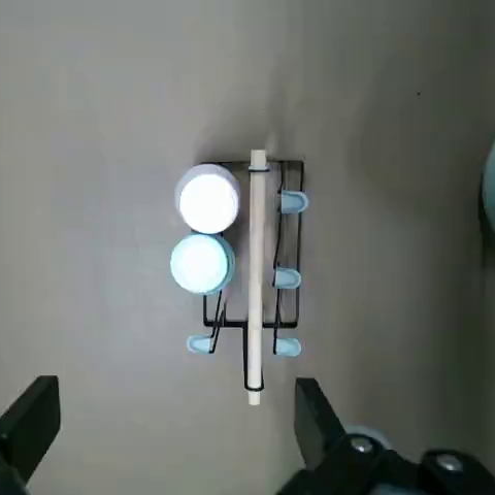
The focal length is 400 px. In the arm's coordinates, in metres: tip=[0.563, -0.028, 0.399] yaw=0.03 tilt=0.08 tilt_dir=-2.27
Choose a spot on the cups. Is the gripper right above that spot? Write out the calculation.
Cups: at (201, 265)
Where the gripper would land: (210, 258)
Offset right in the image ≈ -0.008 m
Offset up in the image ≈ -0.007 m
Image right, in the arm's axes = (cos(yaw), sin(yaw)) = (cos(0.03), sin(0.03)) = (1.000, 0.030)
Image up, in the arm's axes = (-sin(yaw), cos(yaw)) = (-0.030, 1.000)
Move = offset right × image right + offset up × image up = -0.008 × (1.000, 0.030) + (-0.007) × (-0.030, 1.000) = (-0.008, -0.007) m
New position = tip + move = (0.563, -0.028) + (-0.008, -0.007) = (0.555, -0.035) m
Length of the move = √((-0.008)² + (-0.007)²) = 0.011 m
Lined up (within 0.02 m)? 0.011 < 0.02, so yes
